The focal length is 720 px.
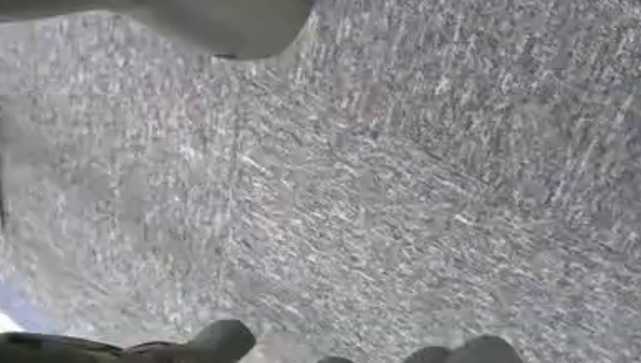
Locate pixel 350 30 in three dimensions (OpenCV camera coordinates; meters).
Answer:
(0.030, -0.152, 0.752)

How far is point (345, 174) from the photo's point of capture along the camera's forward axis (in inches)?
32.55

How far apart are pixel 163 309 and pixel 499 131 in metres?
0.684

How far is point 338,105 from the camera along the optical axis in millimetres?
797

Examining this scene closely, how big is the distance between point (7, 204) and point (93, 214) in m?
0.263

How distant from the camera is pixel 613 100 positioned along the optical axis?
0.624 metres

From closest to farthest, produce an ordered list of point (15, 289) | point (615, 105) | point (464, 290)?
point (615, 105), point (464, 290), point (15, 289)

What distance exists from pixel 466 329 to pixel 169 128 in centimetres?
46.9

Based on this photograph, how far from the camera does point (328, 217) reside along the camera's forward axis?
0.866 meters

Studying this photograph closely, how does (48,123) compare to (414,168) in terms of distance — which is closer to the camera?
(414,168)

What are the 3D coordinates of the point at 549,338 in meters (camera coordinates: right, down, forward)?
(0.243, 0.167, 0.747)

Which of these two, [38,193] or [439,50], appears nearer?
[439,50]

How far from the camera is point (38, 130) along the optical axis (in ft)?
3.796

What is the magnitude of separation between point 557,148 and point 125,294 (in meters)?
0.807

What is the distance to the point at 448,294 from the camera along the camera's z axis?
31.65 inches

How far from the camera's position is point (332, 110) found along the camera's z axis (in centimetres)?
80.4

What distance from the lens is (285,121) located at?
2.782ft

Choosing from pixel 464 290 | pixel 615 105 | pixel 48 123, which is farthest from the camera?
pixel 48 123

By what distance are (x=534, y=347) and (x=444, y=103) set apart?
0.281m

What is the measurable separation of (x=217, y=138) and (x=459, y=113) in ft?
1.121

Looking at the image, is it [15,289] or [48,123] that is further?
[15,289]

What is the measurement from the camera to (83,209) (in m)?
1.178

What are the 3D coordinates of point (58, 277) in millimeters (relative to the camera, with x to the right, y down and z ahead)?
(-489, 180, 1327)
